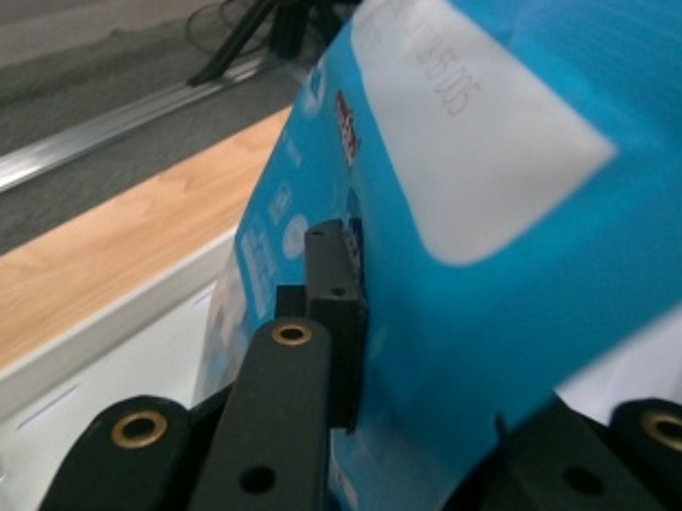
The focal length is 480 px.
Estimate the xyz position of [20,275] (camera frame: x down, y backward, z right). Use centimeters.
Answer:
(1.3, -29.8, -21.3)

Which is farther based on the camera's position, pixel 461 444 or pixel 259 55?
pixel 259 55

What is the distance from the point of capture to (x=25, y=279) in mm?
298

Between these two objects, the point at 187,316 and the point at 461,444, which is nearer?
the point at 461,444

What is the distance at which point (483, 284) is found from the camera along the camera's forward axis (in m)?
0.066

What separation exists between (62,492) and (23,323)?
0.954ft

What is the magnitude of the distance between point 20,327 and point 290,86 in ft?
4.413

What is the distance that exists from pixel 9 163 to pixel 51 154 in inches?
3.66

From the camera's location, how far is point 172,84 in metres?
1.366

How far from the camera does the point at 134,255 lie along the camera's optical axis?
1.086 feet

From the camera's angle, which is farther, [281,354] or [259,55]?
[259,55]

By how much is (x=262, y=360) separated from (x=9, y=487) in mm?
238

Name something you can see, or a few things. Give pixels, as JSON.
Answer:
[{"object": "pouch", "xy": [514, 211]}]

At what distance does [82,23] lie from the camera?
1401 millimetres

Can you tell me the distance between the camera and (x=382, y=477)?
79mm

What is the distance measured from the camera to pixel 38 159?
3.567ft

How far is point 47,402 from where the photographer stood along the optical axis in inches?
9.64

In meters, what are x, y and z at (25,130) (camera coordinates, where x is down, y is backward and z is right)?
(-0.316, -1.128, -0.795)
